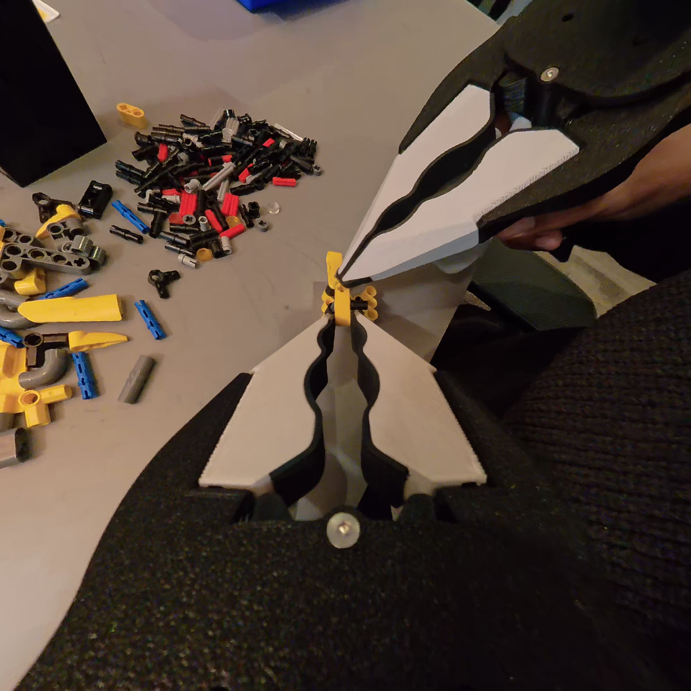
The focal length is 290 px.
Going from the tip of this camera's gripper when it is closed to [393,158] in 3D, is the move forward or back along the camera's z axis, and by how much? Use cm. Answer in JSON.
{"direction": "forward", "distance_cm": 9.1}

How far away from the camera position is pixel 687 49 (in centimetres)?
9.2

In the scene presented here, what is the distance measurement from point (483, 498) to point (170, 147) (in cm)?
25.1

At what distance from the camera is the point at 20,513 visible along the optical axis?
12.2 cm

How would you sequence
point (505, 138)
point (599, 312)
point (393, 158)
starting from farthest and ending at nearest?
point (599, 312) > point (393, 158) > point (505, 138)

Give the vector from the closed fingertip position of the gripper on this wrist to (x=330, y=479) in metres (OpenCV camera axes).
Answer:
(-0.008, 0.086, 0.003)

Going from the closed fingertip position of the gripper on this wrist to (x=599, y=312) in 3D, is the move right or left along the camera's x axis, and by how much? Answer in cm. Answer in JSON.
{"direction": "right", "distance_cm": 114.4}

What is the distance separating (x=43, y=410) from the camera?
13.0cm

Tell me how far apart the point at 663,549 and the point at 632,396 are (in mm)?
58

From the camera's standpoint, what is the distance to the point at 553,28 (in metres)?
0.113

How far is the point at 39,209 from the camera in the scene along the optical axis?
6.16 inches

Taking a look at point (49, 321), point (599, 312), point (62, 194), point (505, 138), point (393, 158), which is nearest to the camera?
point (505, 138)

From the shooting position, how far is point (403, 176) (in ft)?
0.442

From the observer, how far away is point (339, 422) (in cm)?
16.6

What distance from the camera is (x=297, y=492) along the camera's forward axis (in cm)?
7.3

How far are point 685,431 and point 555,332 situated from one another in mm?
119

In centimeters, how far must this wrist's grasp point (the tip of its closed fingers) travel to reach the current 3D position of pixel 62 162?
19.2

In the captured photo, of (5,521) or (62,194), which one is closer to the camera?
(5,521)

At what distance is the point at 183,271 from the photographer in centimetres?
17.1

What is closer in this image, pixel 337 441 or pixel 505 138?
pixel 505 138

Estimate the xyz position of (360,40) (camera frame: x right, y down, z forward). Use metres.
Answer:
(0.014, -0.297, 0.282)

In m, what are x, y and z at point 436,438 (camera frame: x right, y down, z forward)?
(0.023, 0.024, 0.073)

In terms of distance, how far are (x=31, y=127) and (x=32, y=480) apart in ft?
0.573

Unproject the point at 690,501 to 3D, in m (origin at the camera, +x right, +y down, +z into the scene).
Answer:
(0.120, 0.055, 0.101)

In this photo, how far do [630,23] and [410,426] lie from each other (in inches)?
6.24

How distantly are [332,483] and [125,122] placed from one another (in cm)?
26.4
